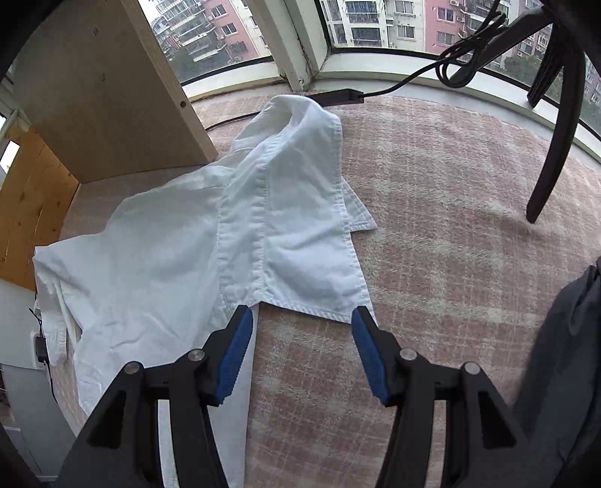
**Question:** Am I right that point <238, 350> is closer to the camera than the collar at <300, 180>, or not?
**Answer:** yep

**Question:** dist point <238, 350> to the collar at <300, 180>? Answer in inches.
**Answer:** Around 4.4 inches.

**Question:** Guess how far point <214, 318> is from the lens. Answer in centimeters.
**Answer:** 14.7 centimeters.

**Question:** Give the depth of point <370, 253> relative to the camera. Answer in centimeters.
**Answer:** That's 13.7 centimeters.

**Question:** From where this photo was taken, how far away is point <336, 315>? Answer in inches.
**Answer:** It's 5.1 inches away.

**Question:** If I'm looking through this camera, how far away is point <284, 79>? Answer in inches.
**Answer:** Its depth is about 8.4 inches.

